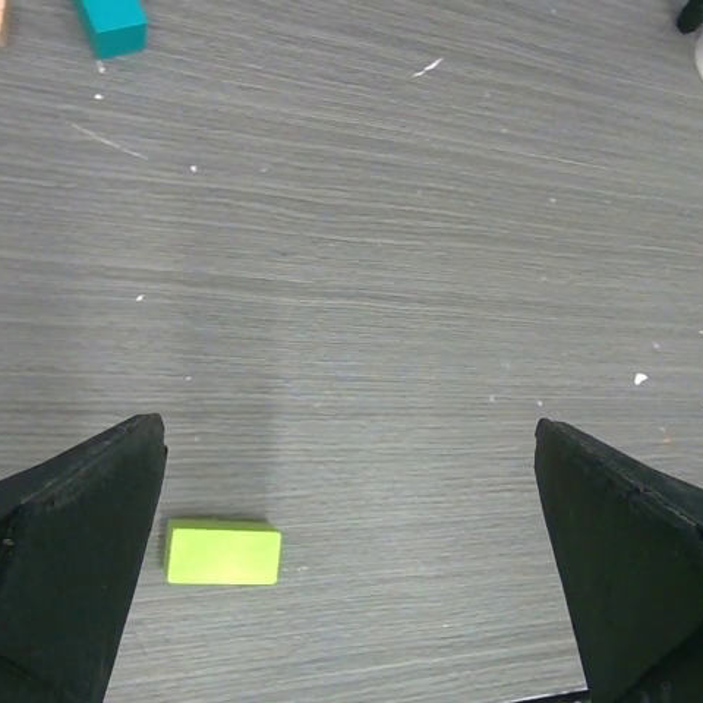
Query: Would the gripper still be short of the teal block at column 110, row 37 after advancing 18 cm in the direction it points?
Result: Yep
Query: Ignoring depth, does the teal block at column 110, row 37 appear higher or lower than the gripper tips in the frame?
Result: The teal block at column 110, row 37 is higher in the frame.
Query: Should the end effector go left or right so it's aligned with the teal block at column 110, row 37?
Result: Going by the photo, left.
